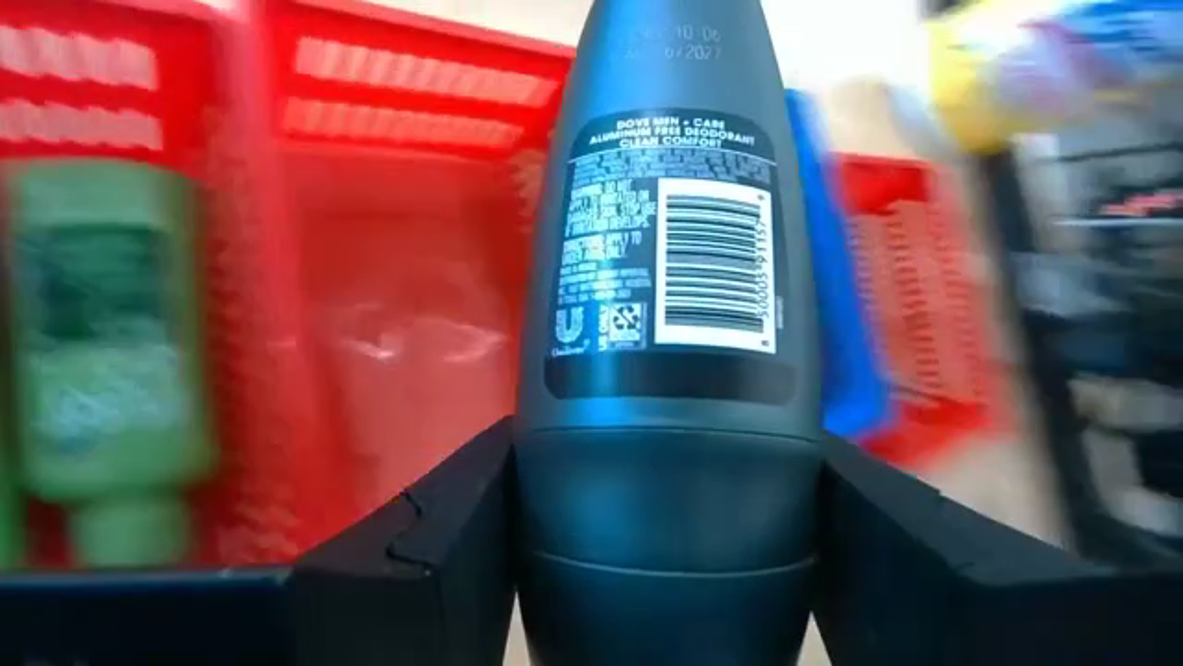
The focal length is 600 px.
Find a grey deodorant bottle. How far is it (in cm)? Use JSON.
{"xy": [666, 333], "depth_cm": 7.8}
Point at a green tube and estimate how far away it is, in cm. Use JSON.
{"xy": [102, 352], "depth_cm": 15.4}
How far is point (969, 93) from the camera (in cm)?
47.0
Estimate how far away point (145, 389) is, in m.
0.156
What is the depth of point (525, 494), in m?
0.085
